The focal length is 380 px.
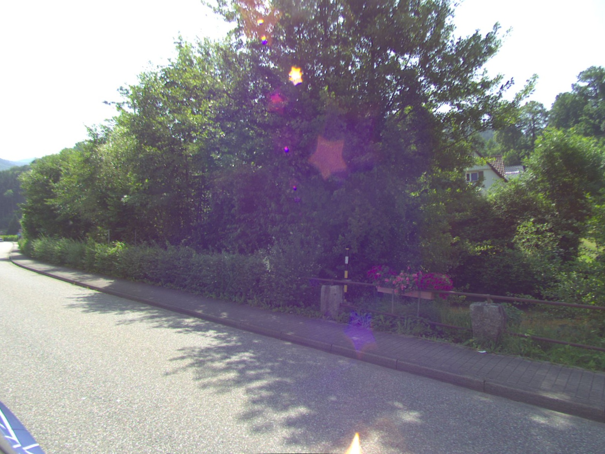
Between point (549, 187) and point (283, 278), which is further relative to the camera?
point (549, 187)

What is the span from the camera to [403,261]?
30.1 feet

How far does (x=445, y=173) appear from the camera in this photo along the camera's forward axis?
11.7m

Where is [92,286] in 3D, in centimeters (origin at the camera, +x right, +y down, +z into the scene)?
(-641, 177, 1150)

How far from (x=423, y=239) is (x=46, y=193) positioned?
34.5m

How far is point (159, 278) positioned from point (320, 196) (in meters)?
5.51

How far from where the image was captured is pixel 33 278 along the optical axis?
14.7m

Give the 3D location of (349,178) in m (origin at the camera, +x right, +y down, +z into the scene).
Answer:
(1.14, -1.14, 9.12)

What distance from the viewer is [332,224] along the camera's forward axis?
9808mm

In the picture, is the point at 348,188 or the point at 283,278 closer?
the point at 283,278

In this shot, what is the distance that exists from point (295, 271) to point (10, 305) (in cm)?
639

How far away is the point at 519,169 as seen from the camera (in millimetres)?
19677

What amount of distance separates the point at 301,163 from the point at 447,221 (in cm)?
516

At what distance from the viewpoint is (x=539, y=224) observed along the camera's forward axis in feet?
56.9

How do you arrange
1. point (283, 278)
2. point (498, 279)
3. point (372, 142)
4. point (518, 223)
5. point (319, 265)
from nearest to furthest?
point (283, 278)
point (319, 265)
point (372, 142)
point (498, 279)
point (518, 223)

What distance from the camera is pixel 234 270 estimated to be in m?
8.56

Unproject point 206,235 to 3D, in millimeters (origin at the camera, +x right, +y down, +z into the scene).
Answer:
(-3517, 310, 13799)

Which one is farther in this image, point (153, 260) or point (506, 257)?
point (506, 257)

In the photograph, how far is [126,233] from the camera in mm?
21176

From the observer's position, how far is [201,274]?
912cm

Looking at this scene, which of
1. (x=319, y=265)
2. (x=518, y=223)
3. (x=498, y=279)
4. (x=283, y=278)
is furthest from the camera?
(x=518, y=223)

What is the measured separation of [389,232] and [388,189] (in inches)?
39.0

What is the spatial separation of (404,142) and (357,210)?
6.24 ft
